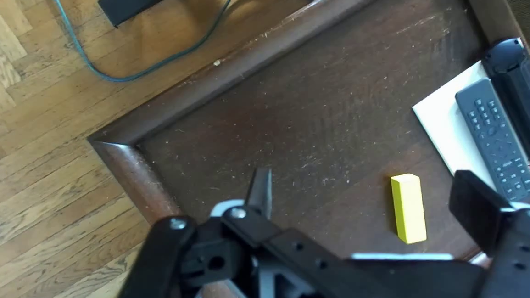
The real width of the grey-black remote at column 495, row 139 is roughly 5 cm.
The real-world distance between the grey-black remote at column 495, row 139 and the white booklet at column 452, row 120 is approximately 6 cm.
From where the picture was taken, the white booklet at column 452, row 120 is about 44 cm away.
